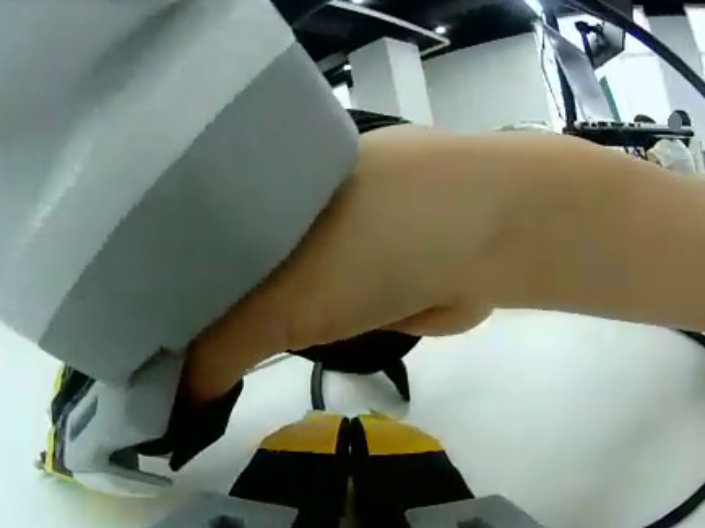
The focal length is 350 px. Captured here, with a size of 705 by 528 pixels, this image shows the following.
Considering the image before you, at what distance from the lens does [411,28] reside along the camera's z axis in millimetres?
3652

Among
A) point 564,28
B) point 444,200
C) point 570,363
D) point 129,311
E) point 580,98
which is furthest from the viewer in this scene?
point 564,28

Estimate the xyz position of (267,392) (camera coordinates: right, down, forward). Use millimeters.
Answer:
(-46, 70, 173)

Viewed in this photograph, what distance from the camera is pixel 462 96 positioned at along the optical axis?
4.532 meters

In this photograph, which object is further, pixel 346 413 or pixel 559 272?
pixel 346 413

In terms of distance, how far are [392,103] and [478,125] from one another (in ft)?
4.753

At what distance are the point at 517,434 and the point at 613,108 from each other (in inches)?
62.48

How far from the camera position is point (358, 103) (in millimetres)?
4343

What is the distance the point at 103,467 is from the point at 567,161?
139mm

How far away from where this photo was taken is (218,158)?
0.040m

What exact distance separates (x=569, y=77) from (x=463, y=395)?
0.732 m

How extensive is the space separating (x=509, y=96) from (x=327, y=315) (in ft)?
16.734

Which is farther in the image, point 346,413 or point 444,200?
point 346,413

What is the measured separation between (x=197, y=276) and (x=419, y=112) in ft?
15.201

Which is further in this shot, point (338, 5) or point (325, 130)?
point (338, 5)

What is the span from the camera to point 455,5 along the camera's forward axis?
10.461ft

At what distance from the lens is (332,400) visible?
0.160 m

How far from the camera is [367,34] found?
3.882 m

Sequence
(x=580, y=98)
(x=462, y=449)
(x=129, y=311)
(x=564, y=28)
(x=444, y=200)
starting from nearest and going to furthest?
1. (x=129, y=311)
2. (x=444, y=200)
3. (x=462, y=449)
4. (x=580, y=98)
5. (x=564, y=28)

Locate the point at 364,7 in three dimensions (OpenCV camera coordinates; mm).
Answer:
(157, -2883, 3075)

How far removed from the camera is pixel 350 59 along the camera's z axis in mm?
4236

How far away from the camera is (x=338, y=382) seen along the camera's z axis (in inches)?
6.86

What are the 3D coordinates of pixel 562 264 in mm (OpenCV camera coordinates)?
(49, 0, 69)
